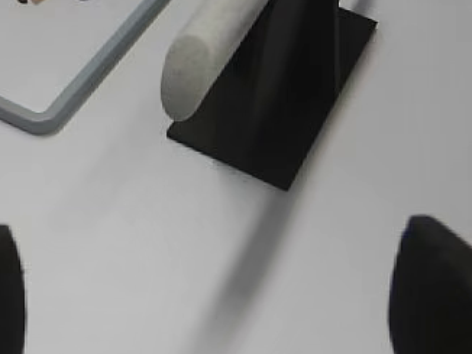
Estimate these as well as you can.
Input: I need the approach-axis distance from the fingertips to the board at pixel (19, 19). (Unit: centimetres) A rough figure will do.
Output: 34
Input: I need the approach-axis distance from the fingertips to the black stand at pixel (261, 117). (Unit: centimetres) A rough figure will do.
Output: 26
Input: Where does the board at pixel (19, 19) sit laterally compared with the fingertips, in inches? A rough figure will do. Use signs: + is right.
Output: -5
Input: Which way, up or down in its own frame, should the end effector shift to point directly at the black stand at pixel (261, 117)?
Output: down
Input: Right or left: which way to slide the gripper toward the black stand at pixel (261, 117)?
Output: right
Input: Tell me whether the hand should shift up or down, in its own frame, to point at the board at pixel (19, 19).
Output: down
